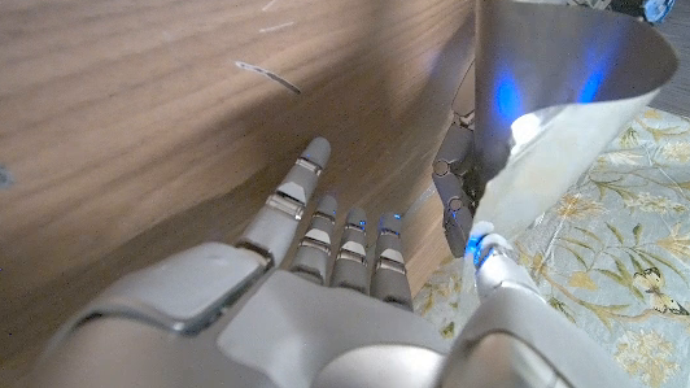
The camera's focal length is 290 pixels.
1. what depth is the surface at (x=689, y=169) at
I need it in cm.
66.0
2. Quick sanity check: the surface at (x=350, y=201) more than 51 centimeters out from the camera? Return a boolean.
false
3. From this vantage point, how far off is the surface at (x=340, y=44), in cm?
17.3
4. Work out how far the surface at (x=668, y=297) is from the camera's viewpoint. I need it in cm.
42.0
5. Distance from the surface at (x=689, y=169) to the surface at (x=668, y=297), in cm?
47.3
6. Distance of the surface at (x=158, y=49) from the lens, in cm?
11.4
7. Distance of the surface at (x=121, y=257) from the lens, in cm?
13.1
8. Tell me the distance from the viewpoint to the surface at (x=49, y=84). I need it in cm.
9.8
